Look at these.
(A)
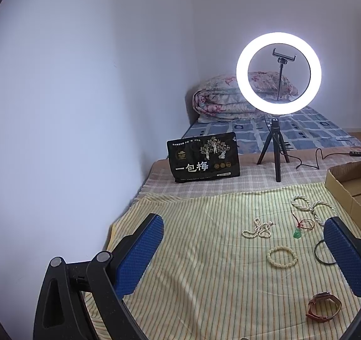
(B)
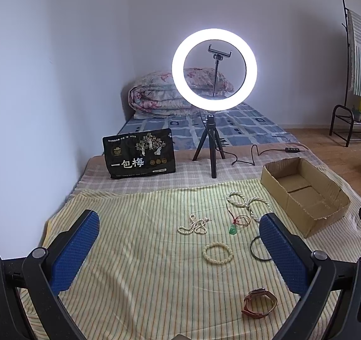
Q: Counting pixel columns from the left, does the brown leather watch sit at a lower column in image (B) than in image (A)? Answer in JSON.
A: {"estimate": "yes"}
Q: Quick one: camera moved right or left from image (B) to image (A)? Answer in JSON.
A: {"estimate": "left"}
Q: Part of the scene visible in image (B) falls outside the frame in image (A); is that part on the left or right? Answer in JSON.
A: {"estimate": "right"}
